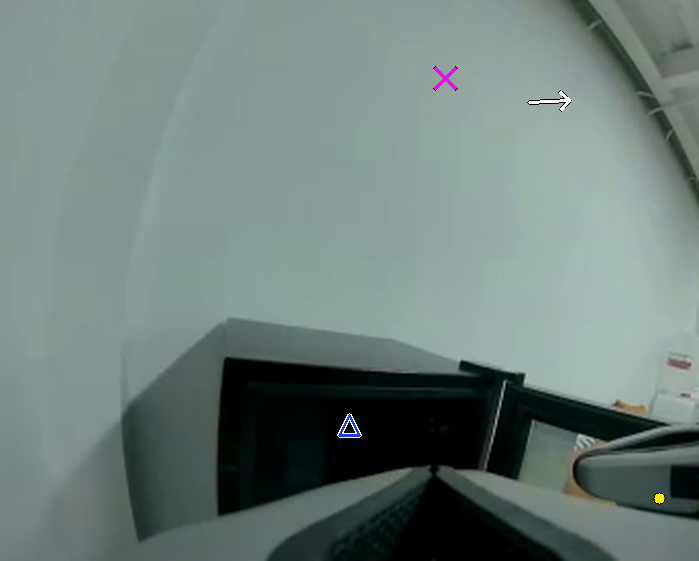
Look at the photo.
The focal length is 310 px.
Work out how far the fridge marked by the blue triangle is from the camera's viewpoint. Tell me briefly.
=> Looks like 24.8 inches.
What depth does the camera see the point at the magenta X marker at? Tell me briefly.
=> Close to 30.3 inches.
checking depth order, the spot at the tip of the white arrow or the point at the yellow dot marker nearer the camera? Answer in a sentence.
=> The point at the yellow dot marker is in front.
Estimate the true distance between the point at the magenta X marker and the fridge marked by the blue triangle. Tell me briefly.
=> Around 36.7 inches, point to point.
